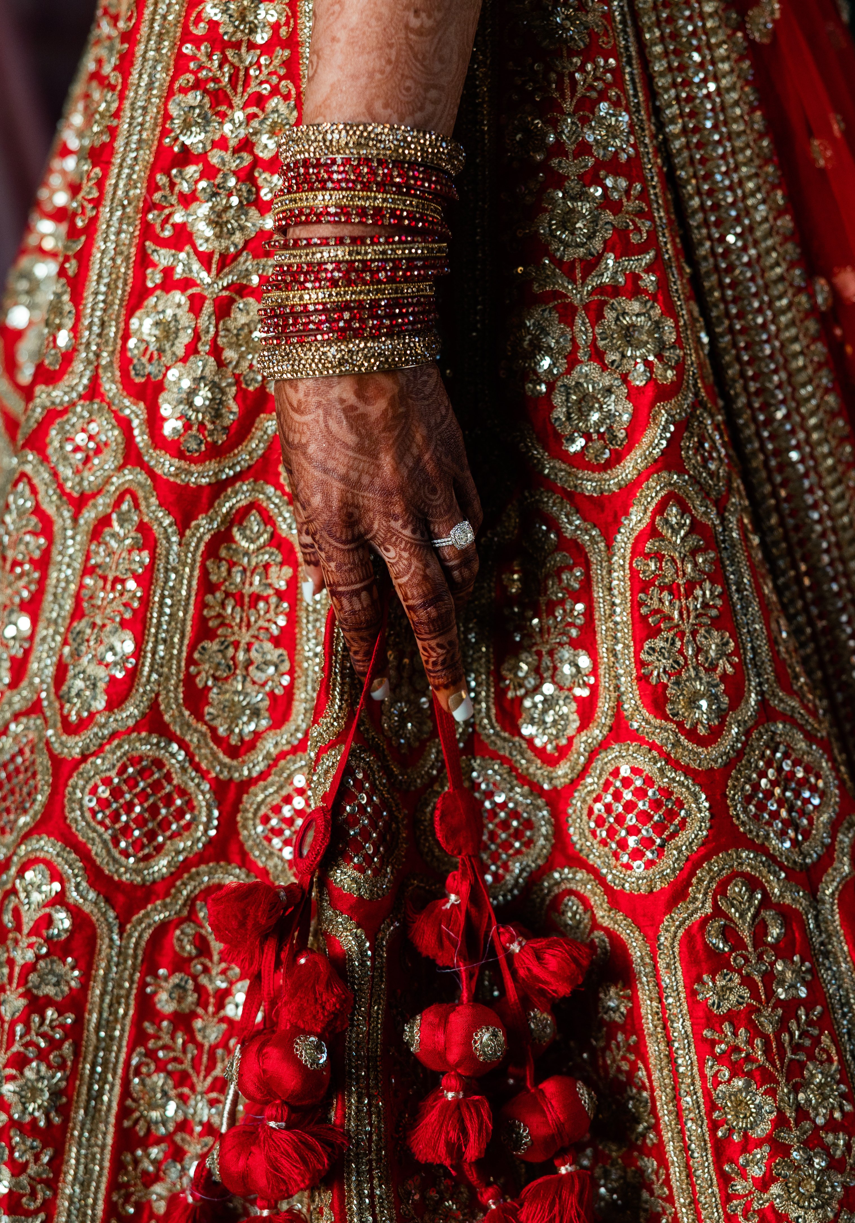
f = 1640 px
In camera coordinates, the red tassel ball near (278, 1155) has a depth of 62.0 cm.
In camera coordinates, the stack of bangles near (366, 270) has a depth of 60.6 cm.
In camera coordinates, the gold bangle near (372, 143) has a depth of 60.6 cm.
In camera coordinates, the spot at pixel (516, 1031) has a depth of 66.1 cm.
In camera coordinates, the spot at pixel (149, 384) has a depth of 71.4 cm.
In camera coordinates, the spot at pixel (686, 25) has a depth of 75.6 cm.
